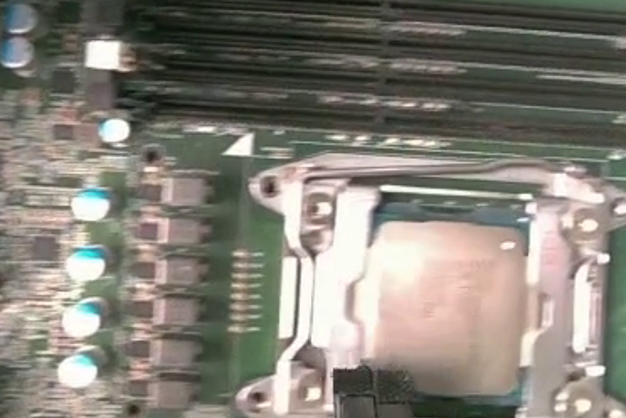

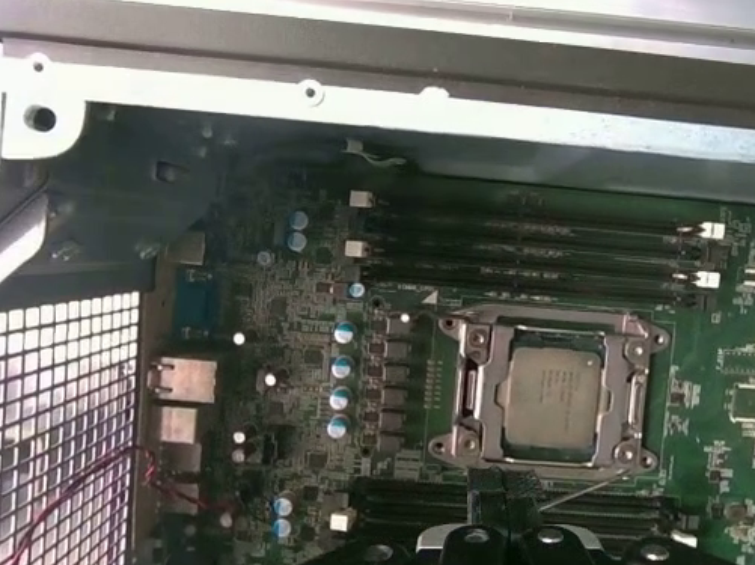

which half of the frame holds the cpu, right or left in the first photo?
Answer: Right
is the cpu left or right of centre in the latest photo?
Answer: Right
